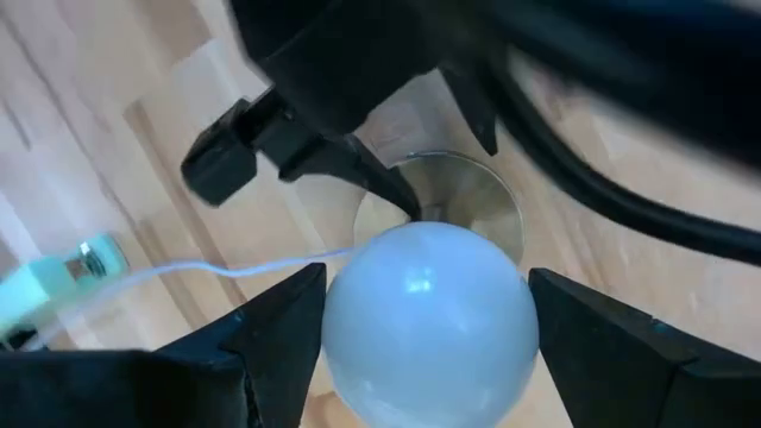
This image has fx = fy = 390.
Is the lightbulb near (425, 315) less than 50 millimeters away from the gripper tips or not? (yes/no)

yes

